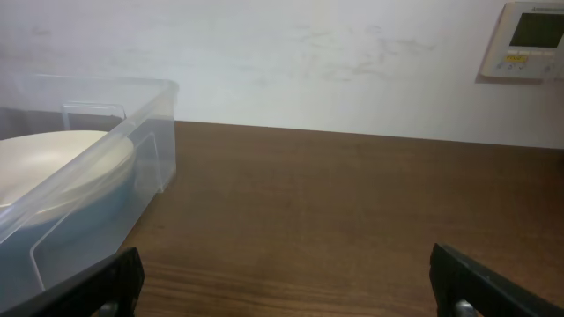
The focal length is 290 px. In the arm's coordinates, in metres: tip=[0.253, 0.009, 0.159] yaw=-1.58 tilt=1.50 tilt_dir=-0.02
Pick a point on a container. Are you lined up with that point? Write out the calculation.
Container: at (69, 217)
Spot straight below the gripper: below the picture
Gap right in the picture ≈ -0.162 m
Gap up in the picture ≈ 0.105 m
Picture right, in the arm's axes = (cos(yaw), sin(yaw)) = (cos(-1.58), sin(-1.58)) = (-0.009, -1.000)
Picture up, in the arm's axes = (-sin(yaw), cos(yaw)) = (1.000, -0.009)
Move = gap right * picture right + gap up * picture up = -0.162 * (-0.009, -1.000) + 0.105 * (1.000, -0.009) = (0.106, 0.161) m
Goal = tip + move = (0.253, 0.009) + (0.106, 0.161) = (0.359, 0.170) m
Distance to move = sqrt(0.106^2 + 0.161^2) = 0.193 m
Lined up (within 0.02 m)? 0.193 >= 0.02, so no
